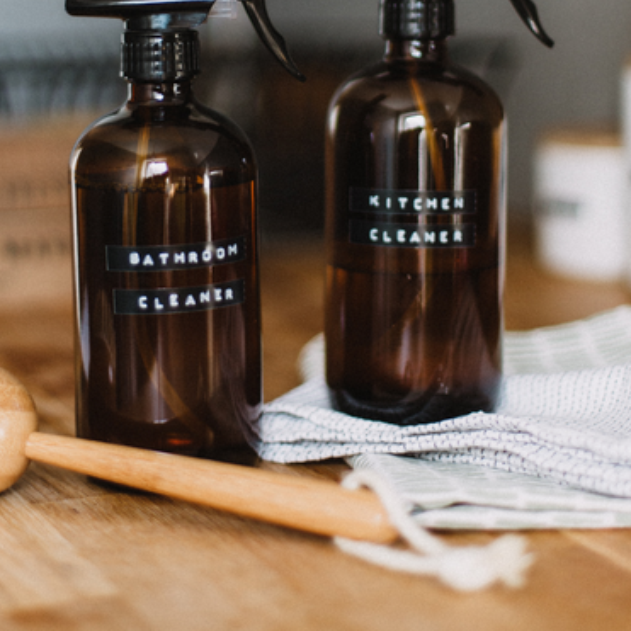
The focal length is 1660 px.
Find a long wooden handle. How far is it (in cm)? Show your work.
Position in the image: (223, 487)
Edges: (26, 443), (393, 528)
Span in the image = √((393 - 26)² + (528 - 443)²) = 377 px
Actual span ≈ 14.7 cm
Distance from the camera = focal length · actual span / span in the image = 1660 · 14.7 / 377 = 64.7 cm
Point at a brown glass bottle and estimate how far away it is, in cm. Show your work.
Position in the image: (414, 238)
Edges: (414, 422), (417, 41)
Span in the image = √((417 - 414)² + (422 - 41)²) = 381 px
Actual span ≈ 16.8 cm
Distance from the camera = focal length · actual span / span in the image = 1660 · 16.8 / 381 = 73.2 cm
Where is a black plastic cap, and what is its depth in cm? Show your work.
Position in the image: (160, 56)
Edges: (123, 56), (198, 55)
Span in the image = √((198 - 123)² + (56 - 55)²) = 75 px
Actual span ≈ 3.1 cm
Distance from the camera = focal length · actual span / span in the image = 1660 · 3.1 / 75 = 68.6 cm
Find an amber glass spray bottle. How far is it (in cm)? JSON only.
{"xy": [169, 206], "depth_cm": 67.5}
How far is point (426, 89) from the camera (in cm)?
71.9
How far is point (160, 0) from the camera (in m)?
0.668
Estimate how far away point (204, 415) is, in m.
0.694
